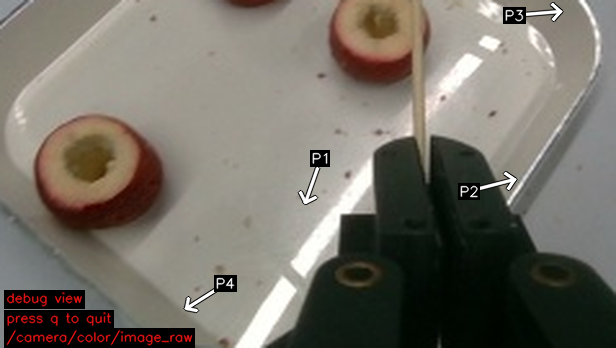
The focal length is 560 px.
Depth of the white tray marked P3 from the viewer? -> 163 millimeters.
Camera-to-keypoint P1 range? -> 159 millimeters.
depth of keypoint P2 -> 148 millimeters.
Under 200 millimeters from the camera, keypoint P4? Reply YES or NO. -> YES.
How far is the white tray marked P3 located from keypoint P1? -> 97 millimeters.
